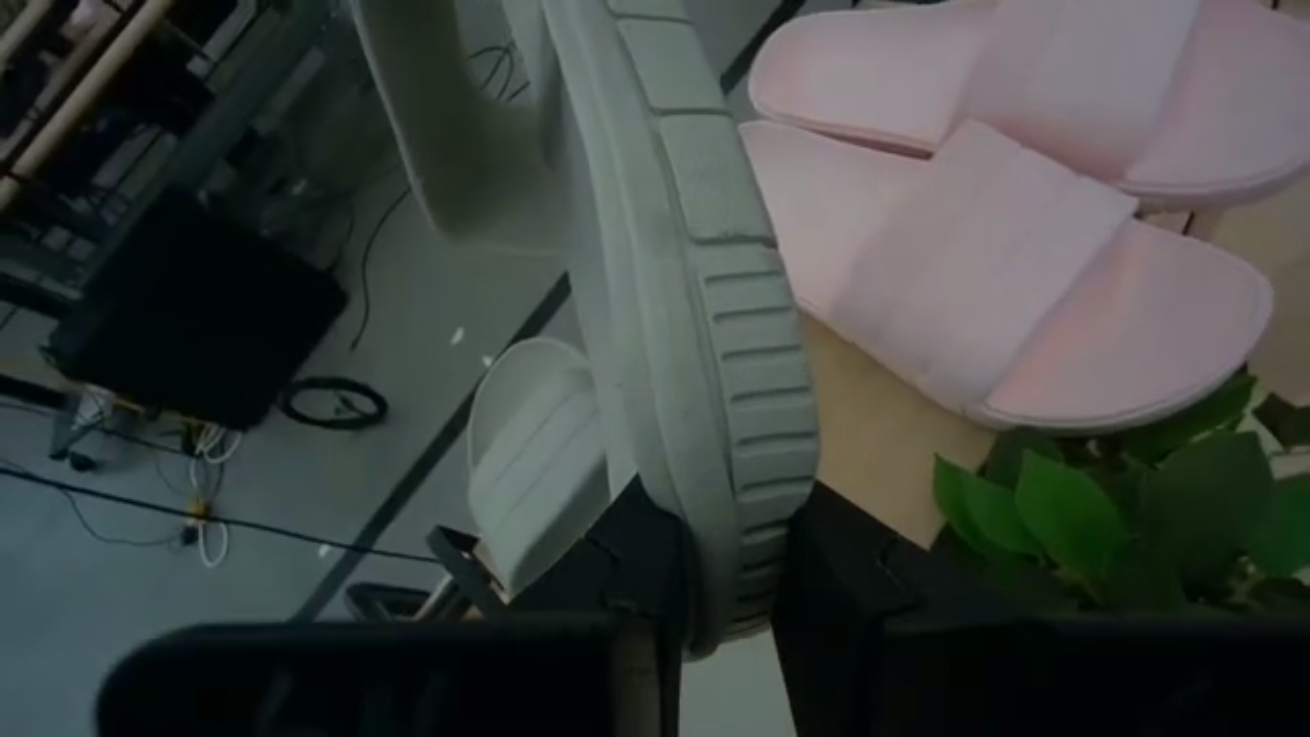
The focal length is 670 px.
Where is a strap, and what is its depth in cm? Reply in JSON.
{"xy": [985, 269], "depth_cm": 24.8}
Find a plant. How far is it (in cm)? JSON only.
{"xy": [1139, 521], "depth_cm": 20.4}
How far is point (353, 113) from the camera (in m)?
2.813
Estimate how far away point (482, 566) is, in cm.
33.7
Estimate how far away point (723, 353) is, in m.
0.084
